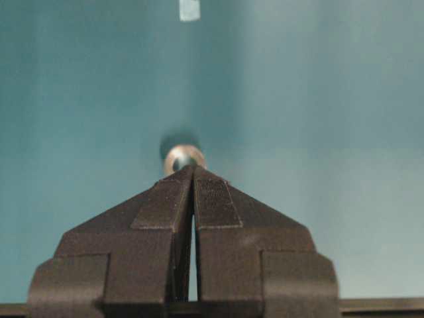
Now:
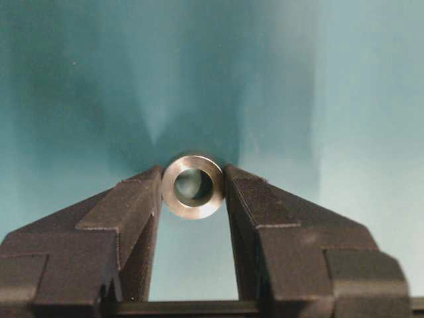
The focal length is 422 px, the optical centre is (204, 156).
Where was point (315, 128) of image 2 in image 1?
[262, 132]
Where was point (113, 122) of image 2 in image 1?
[135, 126]
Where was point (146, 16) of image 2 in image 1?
[158, 62]
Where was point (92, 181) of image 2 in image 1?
[119, 164]
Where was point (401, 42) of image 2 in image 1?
[313, 79]
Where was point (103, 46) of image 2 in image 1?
[131, 78]
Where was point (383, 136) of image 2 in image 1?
[306, 138]
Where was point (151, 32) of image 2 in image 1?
[161, 71]
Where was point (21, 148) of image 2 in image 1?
[75, 141]
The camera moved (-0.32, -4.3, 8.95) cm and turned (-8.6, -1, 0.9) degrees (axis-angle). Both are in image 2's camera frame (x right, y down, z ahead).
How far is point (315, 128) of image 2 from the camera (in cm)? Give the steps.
In image 1: (262, 132)
Lens distortion: small
Without the rotation = (262, 132) rotated by (8.6, 1, -0.9) degrees = (270, 66)
Disparity in y = 66 - 128 = -62 px
Pixels from centre = 66 - 156 = -90 px
Depth = (focal length * move down - pixels from centre * move ahead) / disparity = (422 * (-4.3) - (-90) * 8.95) / (-62) = (-1814.6 - (-805.5)) / (-62) = -1009.1 / (-62) = 16.3 cm
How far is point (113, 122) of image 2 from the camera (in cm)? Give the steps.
In image 1: (135, 126)
Lens distortion: small
Without the rotation = (135, 126) rotated by (8.6, 1, -0.9) degrees = (140, 62)
Disparity in y = 62 - 122 = -60 px
Pixels from centre = 62 - 156 = -94 px
Depth = (focal length * move down - pixels from centre * move ahead) / disparity = (422 * (-4.3) - (-94) * 8.95) / (-60) = (-1814.6 - (-841.3)) / (-60) = -973.3 / (-60) = 16.2 cm
